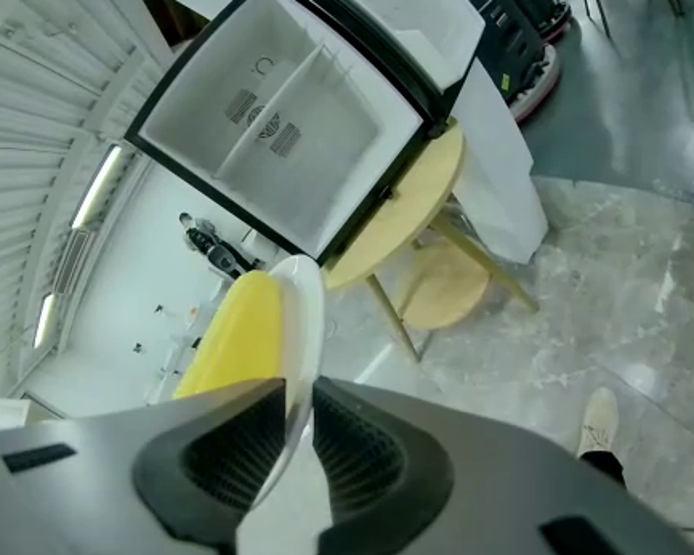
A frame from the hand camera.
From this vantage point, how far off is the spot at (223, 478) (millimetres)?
61

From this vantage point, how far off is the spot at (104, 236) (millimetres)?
2702

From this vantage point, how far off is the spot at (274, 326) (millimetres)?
137

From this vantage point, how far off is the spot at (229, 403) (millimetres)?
75

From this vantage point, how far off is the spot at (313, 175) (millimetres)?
623

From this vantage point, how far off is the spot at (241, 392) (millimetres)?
86

